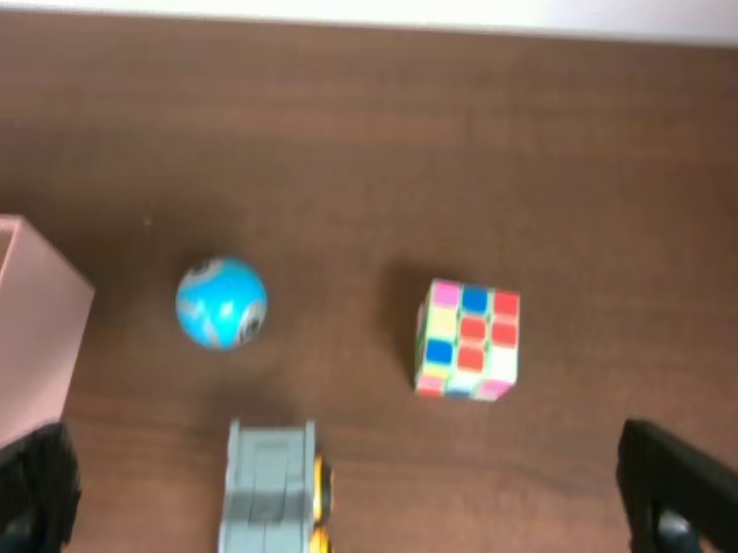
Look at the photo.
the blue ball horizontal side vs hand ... left
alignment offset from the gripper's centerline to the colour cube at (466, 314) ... right 8 cm, down 10 cm
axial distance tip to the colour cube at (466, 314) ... 21 cm
